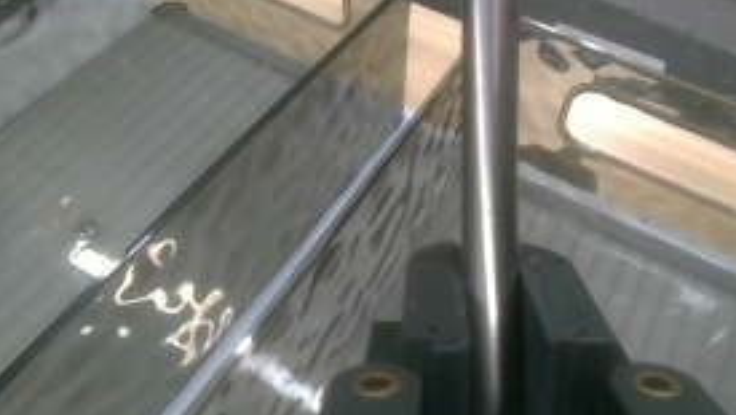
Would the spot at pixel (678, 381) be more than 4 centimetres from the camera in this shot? Yes.
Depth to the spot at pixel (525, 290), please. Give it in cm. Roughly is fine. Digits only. 9
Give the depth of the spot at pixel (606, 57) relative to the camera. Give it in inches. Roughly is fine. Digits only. 8
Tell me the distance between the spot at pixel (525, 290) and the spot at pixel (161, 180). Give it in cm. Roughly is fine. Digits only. 21
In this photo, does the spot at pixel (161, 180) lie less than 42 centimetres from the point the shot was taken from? Yes.
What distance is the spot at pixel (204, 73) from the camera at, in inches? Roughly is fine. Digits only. 12
